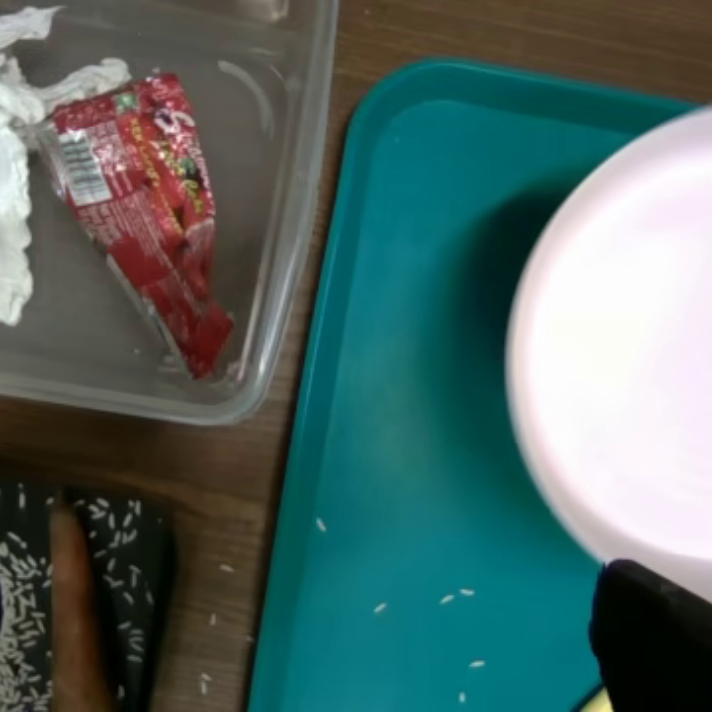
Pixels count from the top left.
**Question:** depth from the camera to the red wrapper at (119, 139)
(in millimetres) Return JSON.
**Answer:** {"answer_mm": 283}

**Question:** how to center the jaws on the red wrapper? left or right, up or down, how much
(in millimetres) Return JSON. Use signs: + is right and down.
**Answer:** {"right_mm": -79, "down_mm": -34}

